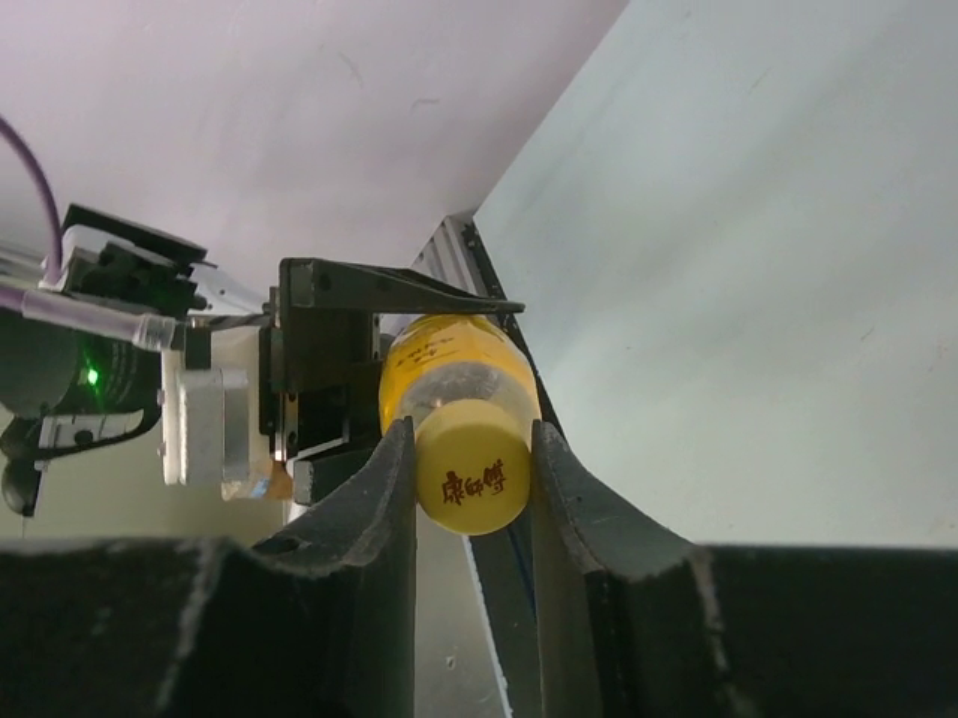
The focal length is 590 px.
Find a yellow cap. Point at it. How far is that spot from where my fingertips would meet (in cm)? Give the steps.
Where the fingertips would meet: pixel (480, 429), depth: about 14.9 cm
Yellow cap: pixel (473, 464), depth: about 13.2 cm
Forward = object depth - fingertip depth = 13.2 - 14.9 = -1.7 cm
Right of the fingertips: about -0.1 cm
Down from the fingertips: about 0.6 cm
Straight-line distance = sqrt(forward^2 + right^2 + down^2) = sqrt((-1.7)^2 + (-0.1)^2 + 0.6^2) = 1.8 cm
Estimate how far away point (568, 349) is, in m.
0.567
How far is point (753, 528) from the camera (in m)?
0.377
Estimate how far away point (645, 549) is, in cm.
7.0
